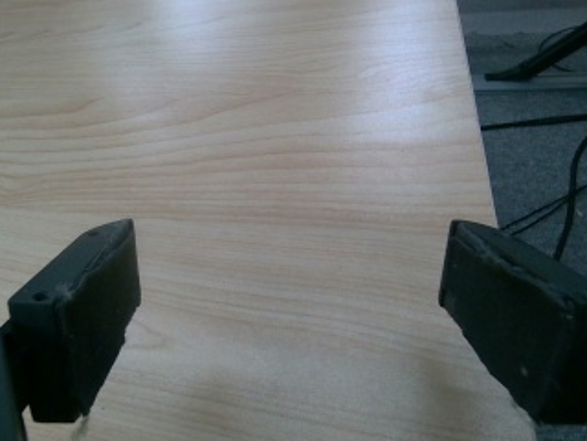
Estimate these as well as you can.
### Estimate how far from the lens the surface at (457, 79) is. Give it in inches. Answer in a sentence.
In camera coordinates, the surface at (457, 79) has a depth of 7.8 in.

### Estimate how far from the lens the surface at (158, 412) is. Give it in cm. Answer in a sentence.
The distance from the camera to the surface at (158, 412) is 11.1 cm.

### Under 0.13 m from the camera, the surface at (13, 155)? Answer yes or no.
no

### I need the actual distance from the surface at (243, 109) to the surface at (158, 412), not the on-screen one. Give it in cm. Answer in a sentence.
From the surface at (243, 109) to the surface at (158, 412) it is 14.4 cm.

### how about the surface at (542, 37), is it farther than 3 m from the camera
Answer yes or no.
no

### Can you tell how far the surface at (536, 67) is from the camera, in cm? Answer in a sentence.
The camera is separated from the surface at (536, 67) by 124.5 cm.

